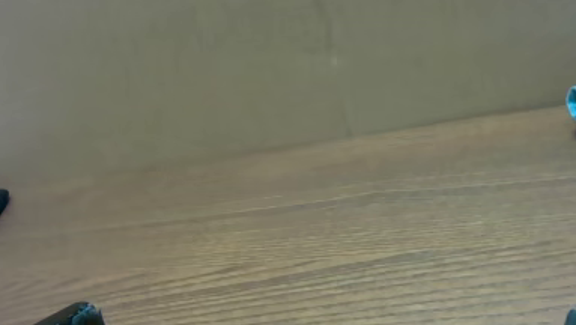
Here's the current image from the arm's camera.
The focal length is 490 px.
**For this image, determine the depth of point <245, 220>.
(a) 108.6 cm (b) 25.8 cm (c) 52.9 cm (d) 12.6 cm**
c

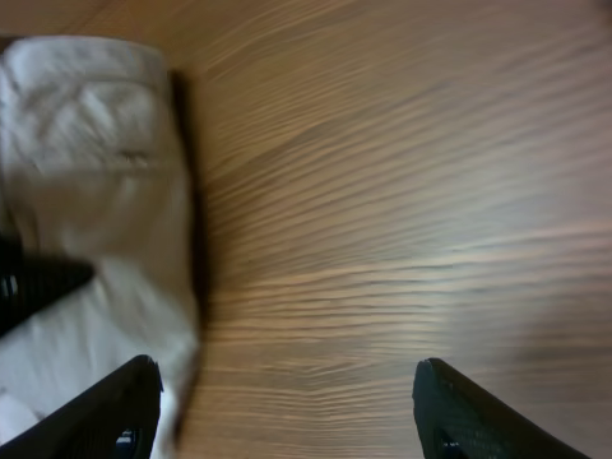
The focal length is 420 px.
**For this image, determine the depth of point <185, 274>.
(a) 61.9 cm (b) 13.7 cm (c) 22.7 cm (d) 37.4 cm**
d

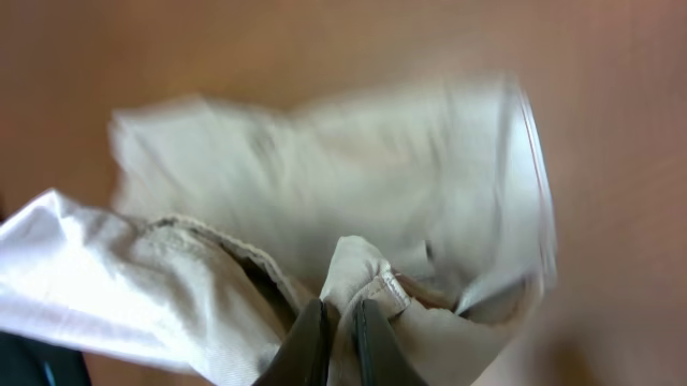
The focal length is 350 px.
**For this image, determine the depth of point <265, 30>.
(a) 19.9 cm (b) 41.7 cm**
b

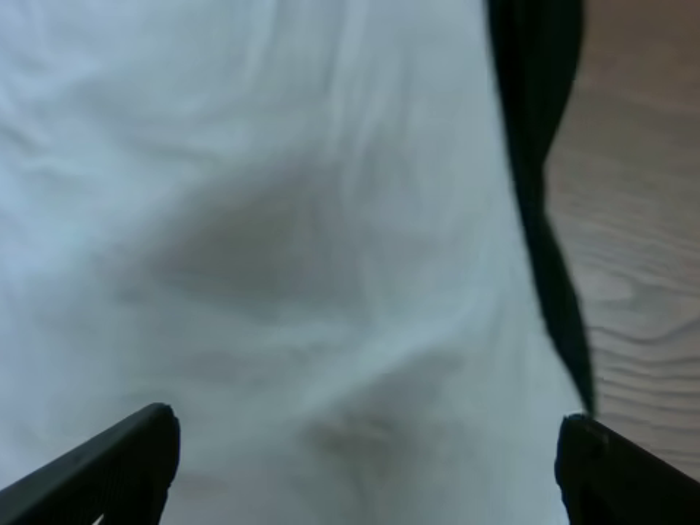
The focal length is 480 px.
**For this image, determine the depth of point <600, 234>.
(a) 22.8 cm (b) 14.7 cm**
a

